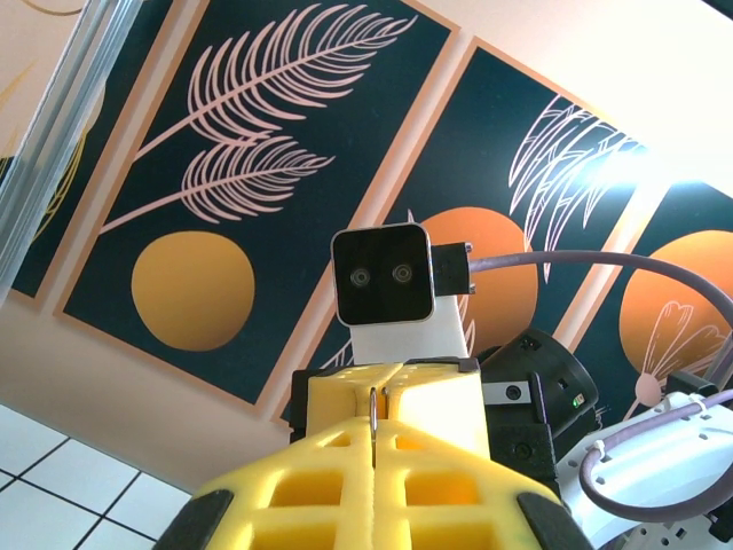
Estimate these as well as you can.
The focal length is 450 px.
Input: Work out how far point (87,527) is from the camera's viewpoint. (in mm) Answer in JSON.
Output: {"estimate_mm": 475}
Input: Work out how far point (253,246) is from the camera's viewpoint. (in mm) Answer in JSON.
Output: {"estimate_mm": 651}
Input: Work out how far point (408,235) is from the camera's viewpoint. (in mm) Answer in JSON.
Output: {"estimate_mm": 197}
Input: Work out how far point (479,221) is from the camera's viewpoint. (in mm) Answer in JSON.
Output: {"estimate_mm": 660}
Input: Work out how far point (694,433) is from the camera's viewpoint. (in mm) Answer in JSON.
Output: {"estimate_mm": 313}
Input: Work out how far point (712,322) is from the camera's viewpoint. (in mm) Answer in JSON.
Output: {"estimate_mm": 695}
